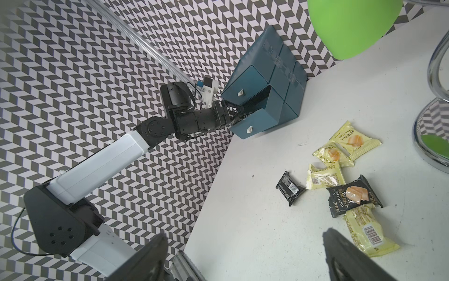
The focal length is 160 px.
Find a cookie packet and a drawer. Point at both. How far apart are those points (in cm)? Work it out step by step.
Cookie packet: at (354, 142), depth ≈ 31.2 cm
Drawer: at (267, 118), depth ≈ 48.4 cm
Gap across the image ≈ 15.2 cm
Depth gap = 48.4 − 31.2 = 17.2 cm
Straight-line distance = √(gap across the image² + depth gap²) = √(15.2² + 17.2²) = 23.0 cm
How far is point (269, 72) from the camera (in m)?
0.472
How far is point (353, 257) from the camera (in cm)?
7.1
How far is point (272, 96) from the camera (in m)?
0.477
